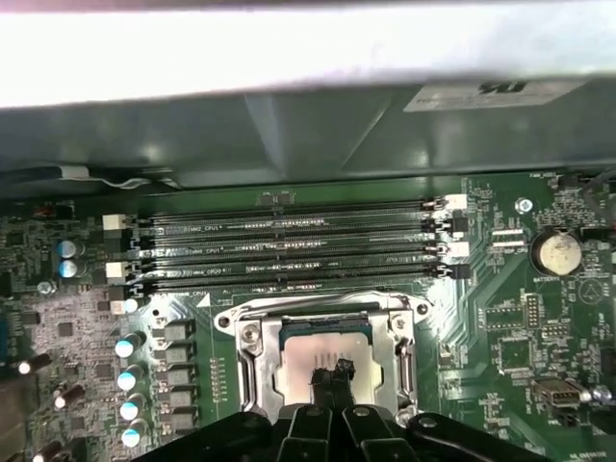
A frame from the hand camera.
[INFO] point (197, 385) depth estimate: 0.182 meters.
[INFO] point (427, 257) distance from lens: 0.179 meters.
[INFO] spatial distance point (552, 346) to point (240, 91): 0.212 meters.
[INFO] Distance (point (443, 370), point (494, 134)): 0.123 meters.
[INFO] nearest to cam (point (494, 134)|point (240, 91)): Point (240, 91).
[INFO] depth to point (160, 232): 0.178 meters.
